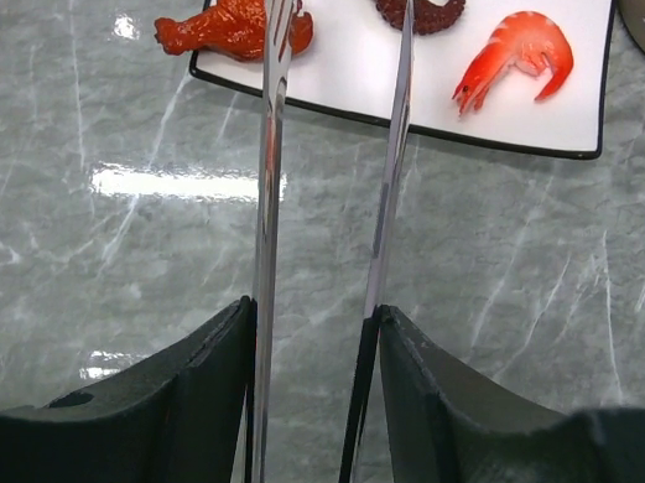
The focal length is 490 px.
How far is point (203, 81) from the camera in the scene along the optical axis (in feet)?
0.873

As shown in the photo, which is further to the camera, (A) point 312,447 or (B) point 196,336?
(A) point 312,447

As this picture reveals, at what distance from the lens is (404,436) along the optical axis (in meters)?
0.095

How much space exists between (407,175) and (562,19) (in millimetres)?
119

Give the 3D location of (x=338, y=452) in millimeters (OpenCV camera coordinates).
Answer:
(9, 113, 255)

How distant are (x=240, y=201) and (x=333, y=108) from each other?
0.069 m

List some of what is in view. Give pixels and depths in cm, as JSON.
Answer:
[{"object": "white plate", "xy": [572, 105], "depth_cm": 25.2}]

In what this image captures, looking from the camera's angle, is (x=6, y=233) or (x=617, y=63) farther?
(x=617, y=63)

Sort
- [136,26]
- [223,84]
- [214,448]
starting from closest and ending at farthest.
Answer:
[214,448], [223,84], [136,26]

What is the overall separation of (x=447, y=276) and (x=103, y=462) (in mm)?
229

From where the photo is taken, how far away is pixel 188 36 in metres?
0.236

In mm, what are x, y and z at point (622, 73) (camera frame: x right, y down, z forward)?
(174, -97, 277)

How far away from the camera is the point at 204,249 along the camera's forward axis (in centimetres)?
26.0

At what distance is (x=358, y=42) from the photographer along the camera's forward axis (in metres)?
0.257

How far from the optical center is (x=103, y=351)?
254mm

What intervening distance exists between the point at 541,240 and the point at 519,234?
13mm

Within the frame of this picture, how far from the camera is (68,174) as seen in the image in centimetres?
25.9

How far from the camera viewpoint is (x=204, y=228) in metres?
0.260
